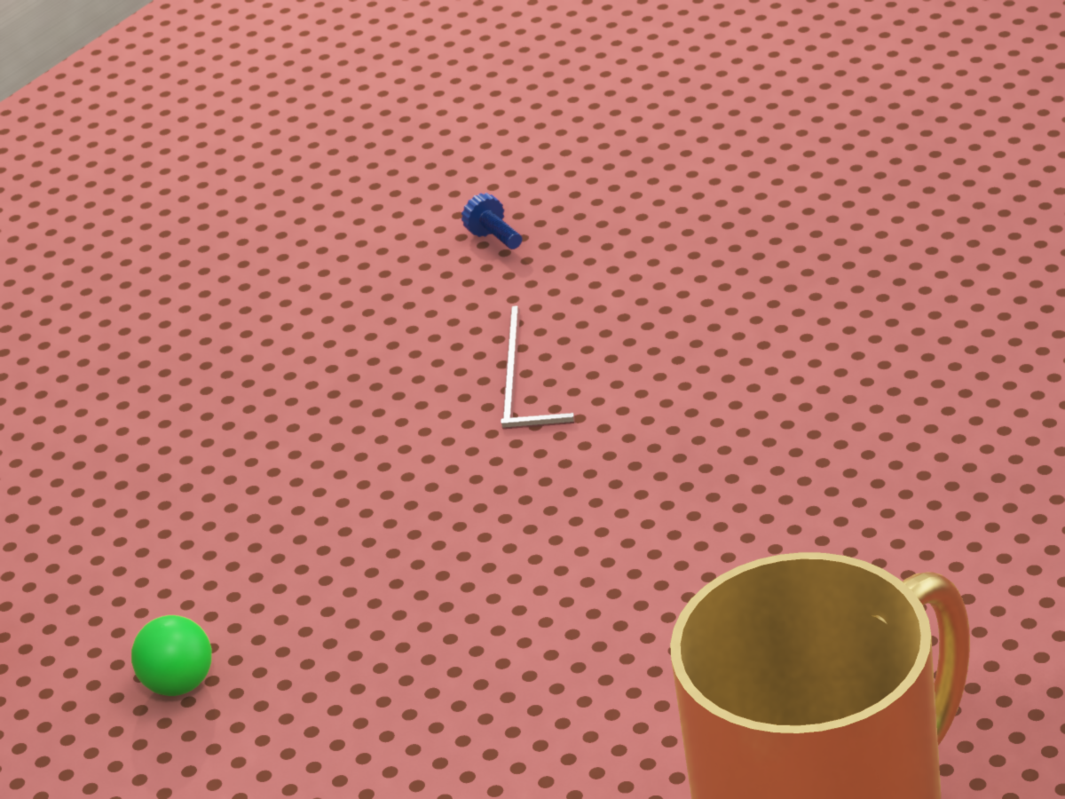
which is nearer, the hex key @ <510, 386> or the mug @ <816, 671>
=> the mug
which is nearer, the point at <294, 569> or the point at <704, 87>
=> the point at <294, 569>
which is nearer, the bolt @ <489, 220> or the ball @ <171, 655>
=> the ball
